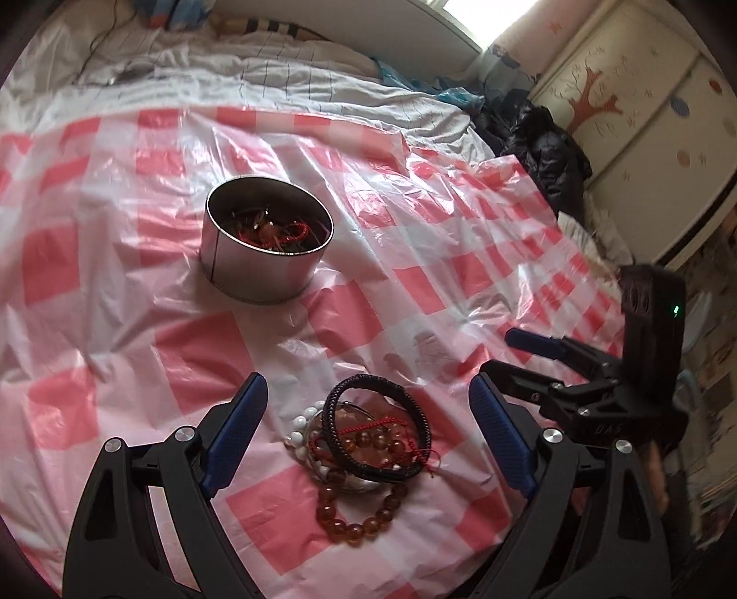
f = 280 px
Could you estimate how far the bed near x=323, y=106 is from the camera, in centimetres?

About 46.4 centimetres from the camera.

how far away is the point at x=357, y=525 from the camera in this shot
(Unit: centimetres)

Roughly 12.7 centimetres.

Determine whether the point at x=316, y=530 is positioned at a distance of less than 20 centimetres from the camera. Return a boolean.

true

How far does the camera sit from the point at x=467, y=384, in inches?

Maybe 9.2 inches.

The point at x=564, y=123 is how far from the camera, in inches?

43.3 inches from the camera.

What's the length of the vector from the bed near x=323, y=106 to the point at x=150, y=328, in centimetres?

Roughly 51.6 centimetres in a straight line.

